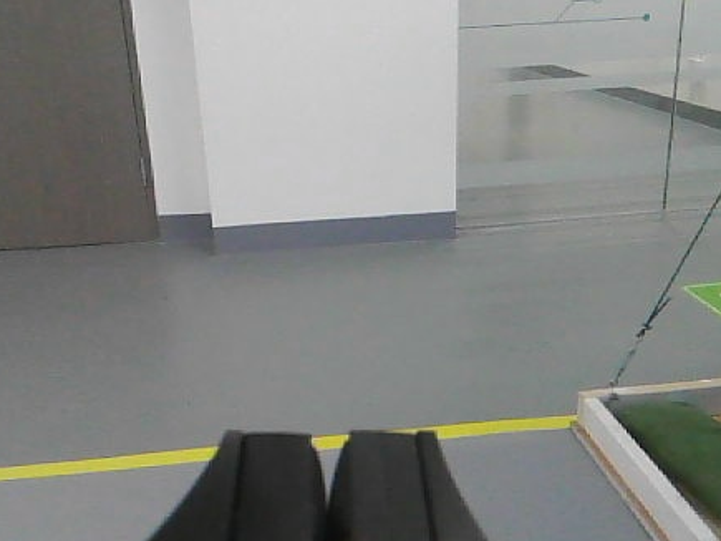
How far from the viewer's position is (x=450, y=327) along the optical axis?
241.0 cm

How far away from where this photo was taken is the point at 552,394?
6.617 ft

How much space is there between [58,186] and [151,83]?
1.826ft

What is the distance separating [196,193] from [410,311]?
1.199 m

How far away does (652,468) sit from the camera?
154.7cm

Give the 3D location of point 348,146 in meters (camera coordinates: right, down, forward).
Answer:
(-0.045, -0.465, 3.085)

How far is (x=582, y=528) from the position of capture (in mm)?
1533

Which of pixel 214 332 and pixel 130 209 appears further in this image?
pixel 130 209

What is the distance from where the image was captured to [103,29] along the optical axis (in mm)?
3063

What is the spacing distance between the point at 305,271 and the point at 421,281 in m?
0.424

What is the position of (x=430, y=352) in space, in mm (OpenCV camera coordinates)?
(190, 226, 2253)

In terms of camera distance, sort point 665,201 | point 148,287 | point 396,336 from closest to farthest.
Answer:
point 396,336, point 148,287, point 665,201

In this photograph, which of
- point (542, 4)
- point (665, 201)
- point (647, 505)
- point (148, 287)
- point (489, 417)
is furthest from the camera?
point (665, 201)

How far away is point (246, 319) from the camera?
2.527 m

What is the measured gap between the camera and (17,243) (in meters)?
3.279

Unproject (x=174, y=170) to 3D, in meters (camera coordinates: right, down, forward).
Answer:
(-0.743, -0.402, 3.262)

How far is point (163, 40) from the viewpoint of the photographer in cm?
310.8

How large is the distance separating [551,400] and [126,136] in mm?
2012

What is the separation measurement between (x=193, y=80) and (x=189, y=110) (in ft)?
0.377

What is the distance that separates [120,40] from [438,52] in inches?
46.97

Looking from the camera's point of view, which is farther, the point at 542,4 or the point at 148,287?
the point at 542,4

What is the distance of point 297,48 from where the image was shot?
2.947m

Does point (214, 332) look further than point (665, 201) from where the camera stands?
No
